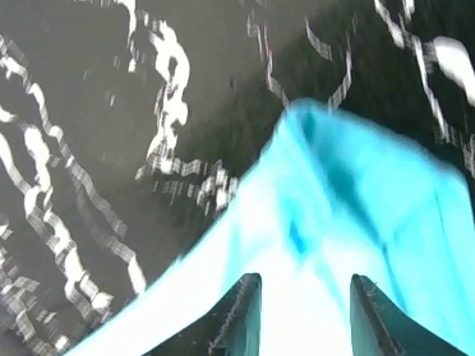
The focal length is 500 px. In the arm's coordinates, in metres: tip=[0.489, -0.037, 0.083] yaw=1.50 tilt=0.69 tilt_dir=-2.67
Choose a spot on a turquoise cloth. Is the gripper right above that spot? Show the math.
Turquoise cloth: at (340, 199)
Going straight down, the gripper lands at: (366, 227)
Offset right in the picture ≈ -0.011 m
Offset up in the picture ≈ 0.010 m
Picture right, in the arm's axes = (cos(yaw), sin(yaw)) = (cos(1.50), sin(1.50)) = (0.071, 0.997)
Picture up, in the arm's axes = (-sin(yaw), cos(yaw)) = (-0.997, 0.071)
Move = offset right × picture right + offset up × picture up = -0.011 × (0.071, 0.997) + 0.010 × (-0.997, 0.071) = (-0.011, -0.010) m
Goal = tip + move = (0.489, -0.037) + (-0.011, -0.010) = (0.478, -0.047) m
Distance to move = √((-0.011)² + (-0.010)²) = 0.015 m
Lined up (within 0.02 m)? 0.015 < 0.02, so yes
